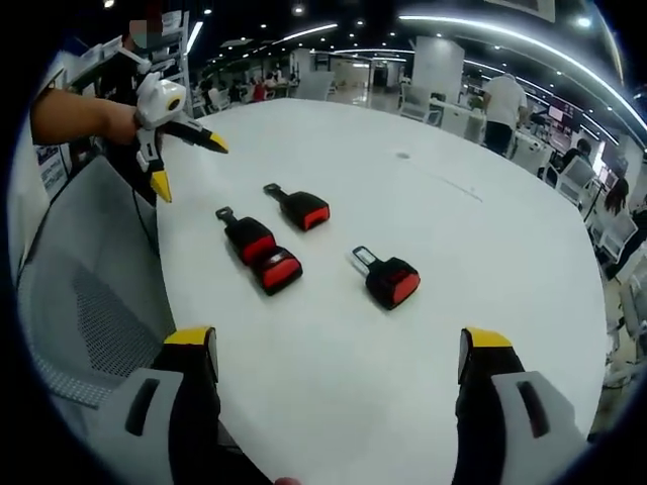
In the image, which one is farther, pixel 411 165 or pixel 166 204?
pixel 411 165

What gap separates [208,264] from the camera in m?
0.261

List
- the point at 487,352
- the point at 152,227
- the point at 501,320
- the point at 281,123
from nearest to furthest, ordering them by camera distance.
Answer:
the point at 487,352, the point at 501,320, the point at 152,227, the point at 281,123

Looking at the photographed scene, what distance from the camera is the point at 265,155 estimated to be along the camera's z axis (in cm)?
53.8

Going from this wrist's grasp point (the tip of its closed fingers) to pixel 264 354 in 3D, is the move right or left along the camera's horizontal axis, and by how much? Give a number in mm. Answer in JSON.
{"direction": "left", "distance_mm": 69}

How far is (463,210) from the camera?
38.4 centimetres

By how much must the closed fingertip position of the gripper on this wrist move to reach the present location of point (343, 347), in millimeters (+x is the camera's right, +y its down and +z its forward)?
(9, 43, 67)

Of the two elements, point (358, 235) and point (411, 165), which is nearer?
point (358, 235)

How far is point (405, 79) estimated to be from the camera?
3.694 metres

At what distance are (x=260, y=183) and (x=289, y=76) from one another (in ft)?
17.363

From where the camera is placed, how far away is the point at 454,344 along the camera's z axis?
0.187m

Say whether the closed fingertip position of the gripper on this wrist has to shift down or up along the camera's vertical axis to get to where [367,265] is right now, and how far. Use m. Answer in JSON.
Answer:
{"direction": "up", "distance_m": 0.031}

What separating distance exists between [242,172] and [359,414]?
20.08 inches

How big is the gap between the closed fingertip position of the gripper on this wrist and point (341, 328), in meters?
0.087

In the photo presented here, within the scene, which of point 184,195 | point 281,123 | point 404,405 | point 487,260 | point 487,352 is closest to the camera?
point 487,352

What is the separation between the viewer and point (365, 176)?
1.513ft

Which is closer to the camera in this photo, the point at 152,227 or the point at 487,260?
the point at 487,260

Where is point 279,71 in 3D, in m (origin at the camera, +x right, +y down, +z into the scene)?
(-1.211, -4.044, 3.825)

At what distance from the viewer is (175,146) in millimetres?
746

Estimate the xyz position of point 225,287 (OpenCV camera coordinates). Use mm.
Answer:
(-128, 57, 236)

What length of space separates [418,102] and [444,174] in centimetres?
363.5

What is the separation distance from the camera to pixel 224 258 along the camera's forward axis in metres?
0.271

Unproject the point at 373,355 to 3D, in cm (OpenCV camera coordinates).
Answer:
(4.2, 11.2, 18.5)

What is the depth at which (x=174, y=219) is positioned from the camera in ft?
1.089

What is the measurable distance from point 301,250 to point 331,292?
0.078 m

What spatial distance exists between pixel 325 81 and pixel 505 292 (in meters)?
1.741

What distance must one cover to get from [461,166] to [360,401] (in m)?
0.717
